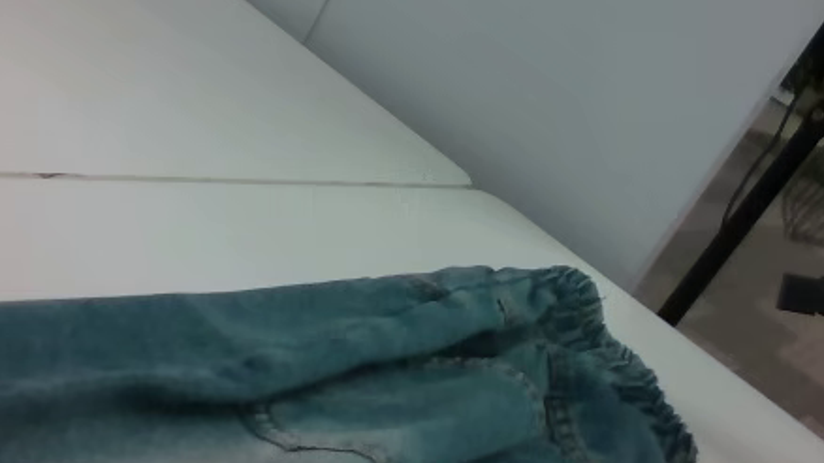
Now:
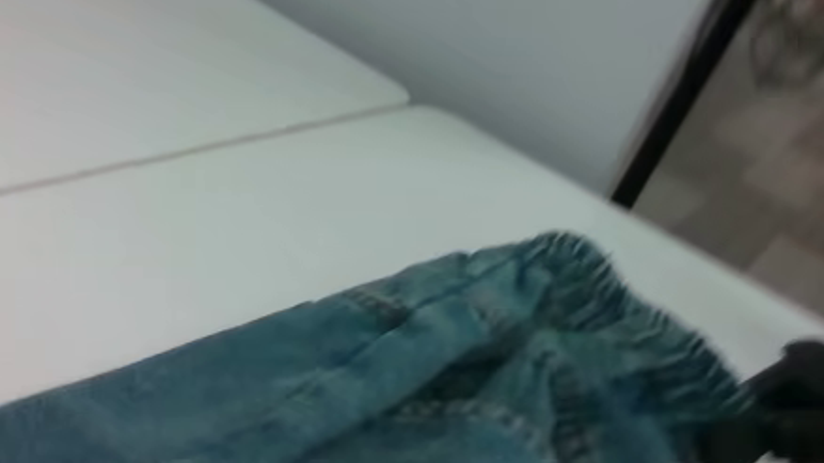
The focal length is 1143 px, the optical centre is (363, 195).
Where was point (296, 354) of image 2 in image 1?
[360, 307]
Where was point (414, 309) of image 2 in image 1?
[451, 291]
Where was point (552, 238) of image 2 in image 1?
[563, 270]
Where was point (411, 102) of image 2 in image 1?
[471, 186]
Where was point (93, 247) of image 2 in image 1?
[208, 228]
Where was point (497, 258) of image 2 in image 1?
[518, 274]
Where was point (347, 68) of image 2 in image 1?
[418, 151]
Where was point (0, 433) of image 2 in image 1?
[148, 309]
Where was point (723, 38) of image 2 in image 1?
[765, 200]
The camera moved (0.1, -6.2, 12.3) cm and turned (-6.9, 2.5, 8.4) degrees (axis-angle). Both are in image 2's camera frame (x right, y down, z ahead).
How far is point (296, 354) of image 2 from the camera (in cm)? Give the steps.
Same point in image 1: (360, 307)
Lens distortion: small
With the camera's turn undone = (360, 307) rotated by (6.9, -2.5, -8.4) degrees = (317, 172)
Shift in y = 172 - 354 = -182 px
Pixels from centre = 172 - 195 = -23 px
Depth = (focal length * move down - pixels from centre * move ahead) / shift = (1143 * (-6.2) - (-23) * 12.3) / (-182) = (-7086.6 - (-282.9)) / (-182) = -6803.7 / (-182) = 37.4 cm
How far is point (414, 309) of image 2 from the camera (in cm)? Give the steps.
Same point in image 1: (451, 291)
Lens distortion: small
With the camera's turn undone = (451, 291) rotated by (6.9, -2.5, -8.4) degrees = (404, 143)
Shift in y = 143 - 309 = -166 px
Pixels from centre = 143 - 195 = -52 px
Depth = (focal length * move down - pixels from centre * move ahead) / shift = (1143 * (-6.2) - (-52) * 12.3) / (-166) = (-7086.6 - (-639.6)) / (-166) = -6447 / (-166) = 38.8 cm
